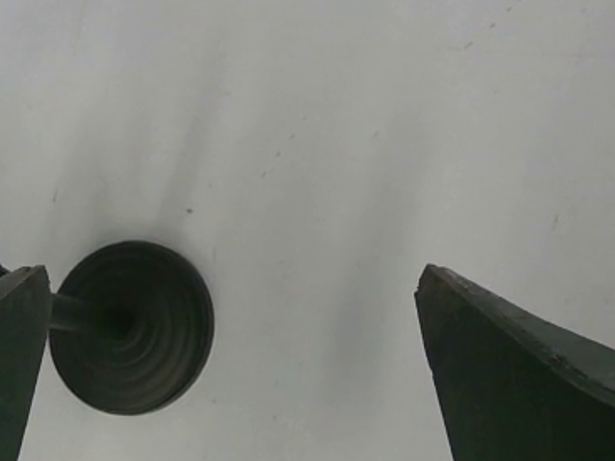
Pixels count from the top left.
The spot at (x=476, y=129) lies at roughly 17 inches from the camera.
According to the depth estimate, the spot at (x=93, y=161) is 18 inches from the camera.
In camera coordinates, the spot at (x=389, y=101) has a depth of 17 inches.
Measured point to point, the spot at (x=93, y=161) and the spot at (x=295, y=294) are 7 inches apart.
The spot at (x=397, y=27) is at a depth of 17 inches.
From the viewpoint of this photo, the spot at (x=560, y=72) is 17 inches away.
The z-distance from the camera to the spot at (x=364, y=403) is 16 inches.
